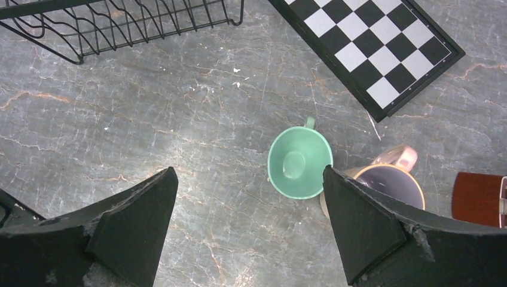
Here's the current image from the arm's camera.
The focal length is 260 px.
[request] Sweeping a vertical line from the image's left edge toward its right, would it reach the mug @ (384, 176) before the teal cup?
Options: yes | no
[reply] no
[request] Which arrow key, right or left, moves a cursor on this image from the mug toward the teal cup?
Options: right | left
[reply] left
